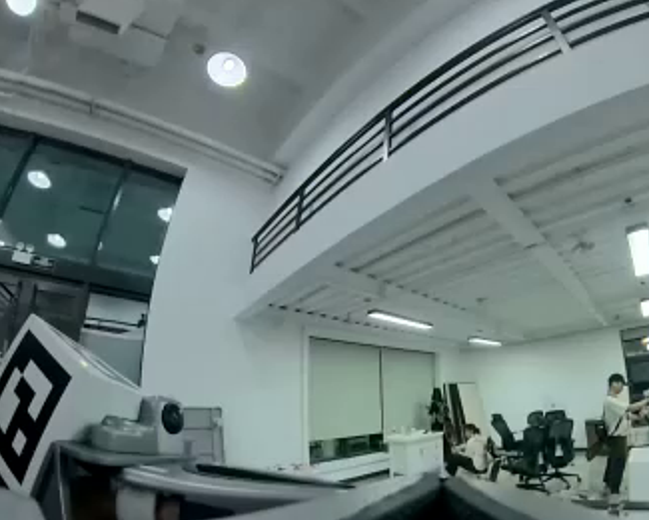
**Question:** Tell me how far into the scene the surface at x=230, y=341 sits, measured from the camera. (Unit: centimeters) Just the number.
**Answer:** 448.5

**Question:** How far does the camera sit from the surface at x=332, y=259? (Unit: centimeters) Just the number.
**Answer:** 272.7

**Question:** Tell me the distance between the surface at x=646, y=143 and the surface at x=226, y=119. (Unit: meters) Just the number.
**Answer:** 5.584

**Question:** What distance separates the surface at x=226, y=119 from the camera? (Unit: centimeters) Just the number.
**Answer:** 524.3

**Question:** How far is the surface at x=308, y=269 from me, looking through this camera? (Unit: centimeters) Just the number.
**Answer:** 295.7

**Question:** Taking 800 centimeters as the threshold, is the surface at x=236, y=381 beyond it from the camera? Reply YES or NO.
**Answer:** NO

